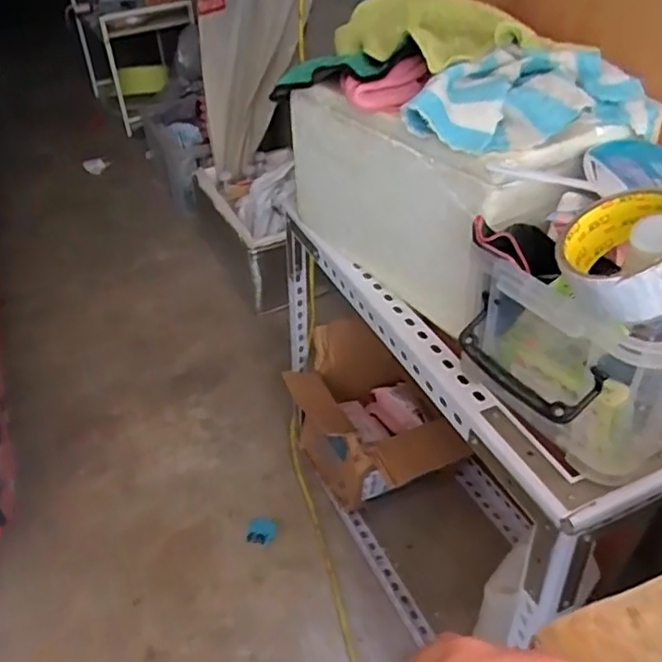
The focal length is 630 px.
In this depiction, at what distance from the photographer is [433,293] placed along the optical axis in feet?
2.14

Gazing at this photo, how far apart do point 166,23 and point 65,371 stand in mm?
1564

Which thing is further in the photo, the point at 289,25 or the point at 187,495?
the point at 289,25

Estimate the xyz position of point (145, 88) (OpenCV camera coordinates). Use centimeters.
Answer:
(-74.4, -97.5, 245.2)

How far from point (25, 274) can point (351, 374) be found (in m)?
0.94

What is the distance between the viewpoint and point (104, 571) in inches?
41.73

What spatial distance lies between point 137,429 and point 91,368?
0.33 meters

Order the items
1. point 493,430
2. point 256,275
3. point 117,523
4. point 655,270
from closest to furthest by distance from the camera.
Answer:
point 655,270
point 493,430
point 117,523
point 256,275

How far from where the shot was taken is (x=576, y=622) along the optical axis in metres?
0.30

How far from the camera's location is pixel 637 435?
1.687 feet

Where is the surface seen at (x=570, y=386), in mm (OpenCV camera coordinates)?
(193, 44, 522)

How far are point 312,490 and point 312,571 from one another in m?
0.15

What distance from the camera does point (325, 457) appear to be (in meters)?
1.13

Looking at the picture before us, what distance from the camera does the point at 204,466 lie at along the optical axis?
3.894ft

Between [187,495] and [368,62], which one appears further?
[187,495]

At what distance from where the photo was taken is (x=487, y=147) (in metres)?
0.54

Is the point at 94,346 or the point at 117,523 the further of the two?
the point at 94,346

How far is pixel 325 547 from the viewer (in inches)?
43.10

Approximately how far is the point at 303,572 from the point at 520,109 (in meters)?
0.80

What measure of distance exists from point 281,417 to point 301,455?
0.302ft

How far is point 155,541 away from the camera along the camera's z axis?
1.10m

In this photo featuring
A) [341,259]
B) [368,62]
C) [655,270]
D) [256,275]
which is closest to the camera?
[655,270]

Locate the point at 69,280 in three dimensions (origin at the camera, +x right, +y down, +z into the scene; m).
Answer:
(-0.682, -0.130, 1.605)
